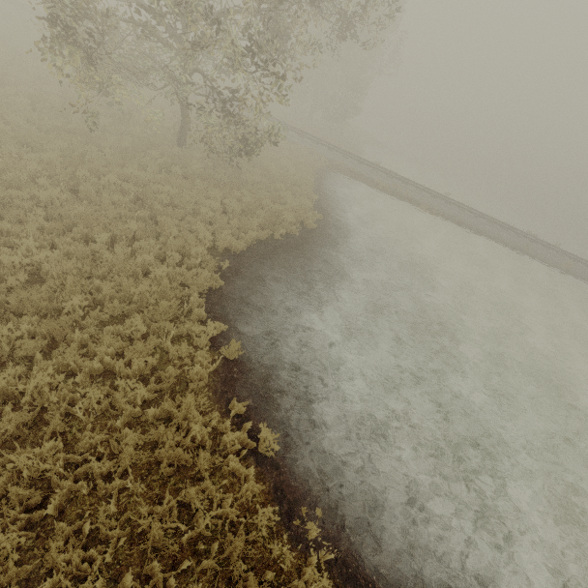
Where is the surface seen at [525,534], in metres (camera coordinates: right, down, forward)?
(5.12, 5.30, 6.71)

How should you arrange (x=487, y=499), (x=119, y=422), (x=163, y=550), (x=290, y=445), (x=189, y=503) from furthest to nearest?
(x=487, y=499)
(x=290, y=445)
(x=119, y=422)
(x=189, y=503)
(x=163, y=550)

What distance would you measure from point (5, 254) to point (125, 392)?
453cm

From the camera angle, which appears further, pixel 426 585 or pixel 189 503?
pixel 426 585

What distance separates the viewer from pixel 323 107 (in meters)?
33.1

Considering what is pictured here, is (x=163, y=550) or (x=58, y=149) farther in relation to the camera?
(x=58, y=149)

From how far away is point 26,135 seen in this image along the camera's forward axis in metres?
10.5

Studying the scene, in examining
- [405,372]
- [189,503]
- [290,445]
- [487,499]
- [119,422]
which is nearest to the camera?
[189,503]

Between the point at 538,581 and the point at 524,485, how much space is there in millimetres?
2188

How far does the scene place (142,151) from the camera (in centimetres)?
1364

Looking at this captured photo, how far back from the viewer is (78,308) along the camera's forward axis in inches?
256

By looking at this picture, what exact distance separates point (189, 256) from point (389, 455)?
7.53 metres

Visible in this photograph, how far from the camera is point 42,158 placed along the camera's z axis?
10.7 metres

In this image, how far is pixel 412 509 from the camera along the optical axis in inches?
242

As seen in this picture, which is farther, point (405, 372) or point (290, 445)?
point (405, 372)

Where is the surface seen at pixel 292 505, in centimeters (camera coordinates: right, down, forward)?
(-2, 367, 532)

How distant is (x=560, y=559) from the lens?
21.5ft

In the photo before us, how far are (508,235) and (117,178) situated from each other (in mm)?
29345

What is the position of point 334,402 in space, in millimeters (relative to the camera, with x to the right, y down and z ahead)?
(982, 2637, 7453)

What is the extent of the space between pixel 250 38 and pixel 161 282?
24.9 feet

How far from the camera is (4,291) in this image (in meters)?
6.32

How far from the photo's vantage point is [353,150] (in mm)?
32347
